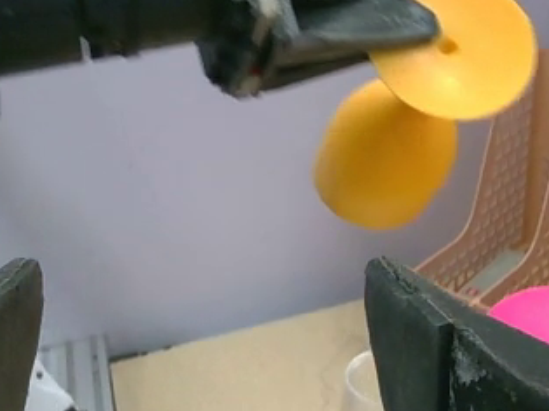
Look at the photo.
The distance from the camera to the surface at (476, 148) is 891 millimetres.
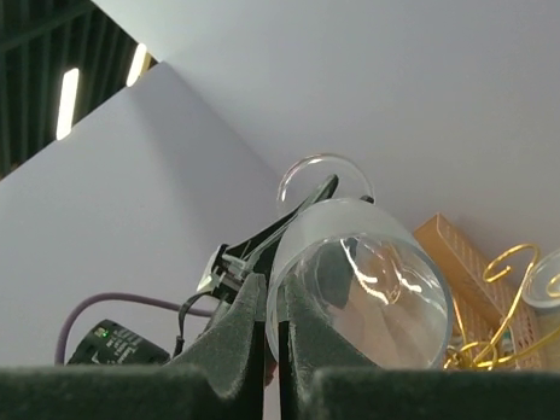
The distance from the camera to the surface at (249, 176) is 1110 millimetres.
